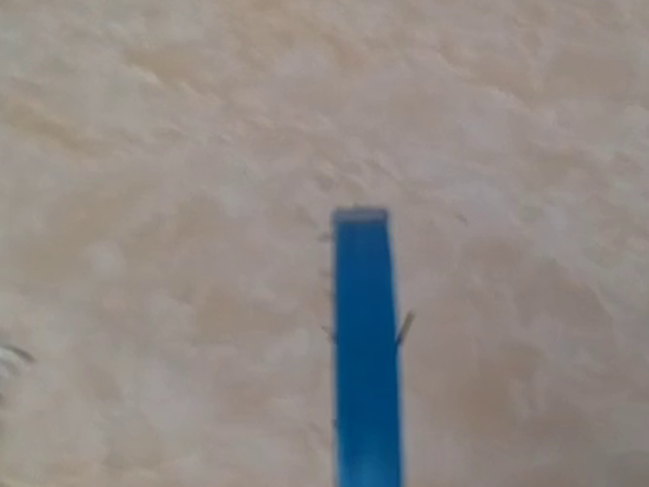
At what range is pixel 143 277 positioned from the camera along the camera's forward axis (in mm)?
336

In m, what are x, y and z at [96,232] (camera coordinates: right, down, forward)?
(-0.083, -0.004, 0.348)

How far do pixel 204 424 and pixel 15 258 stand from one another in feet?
0.322

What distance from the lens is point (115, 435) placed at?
30.0 centimetres

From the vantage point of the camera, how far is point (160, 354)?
31.8cm

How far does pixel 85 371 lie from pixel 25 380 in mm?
21

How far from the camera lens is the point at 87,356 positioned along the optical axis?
12.49 inches

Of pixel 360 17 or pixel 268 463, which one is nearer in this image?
pixel 268 463

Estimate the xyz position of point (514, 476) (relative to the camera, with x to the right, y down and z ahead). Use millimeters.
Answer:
(59, 73, 291)

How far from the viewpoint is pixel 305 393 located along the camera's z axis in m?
0.309

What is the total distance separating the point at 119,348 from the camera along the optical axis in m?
0.319

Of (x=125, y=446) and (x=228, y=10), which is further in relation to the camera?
(x=228, y=10)

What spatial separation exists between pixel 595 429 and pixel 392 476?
214mm

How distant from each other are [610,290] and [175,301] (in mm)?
153

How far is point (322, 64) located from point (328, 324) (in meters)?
0.127

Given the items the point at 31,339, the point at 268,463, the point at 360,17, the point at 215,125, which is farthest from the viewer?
the point at 360,17

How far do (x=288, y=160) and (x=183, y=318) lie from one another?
3.11 inches

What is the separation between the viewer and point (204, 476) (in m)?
0.292

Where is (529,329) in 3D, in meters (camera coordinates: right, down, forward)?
(0.070, 0.030, 0.323)

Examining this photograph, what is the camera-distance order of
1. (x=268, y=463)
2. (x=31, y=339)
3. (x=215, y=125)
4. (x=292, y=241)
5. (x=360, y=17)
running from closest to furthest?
(x=268, y=463) < (x=31, y=339) < (x=292, y=241) < (x=215, y=125) < (x=360, y=17)

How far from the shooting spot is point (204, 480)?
291 millimetres

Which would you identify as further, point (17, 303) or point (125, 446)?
point (17, 303)

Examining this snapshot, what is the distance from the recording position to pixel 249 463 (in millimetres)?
294
